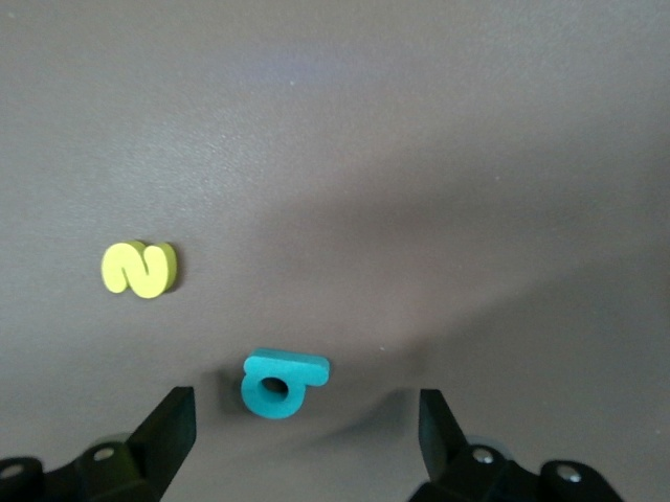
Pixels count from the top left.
where's the yellow letter from the tool tip, lateral vertical and depth
(in m) A rough figure will do.
Answer:
left by 0.06 m / up by 0.06 m / back by 0.01 m
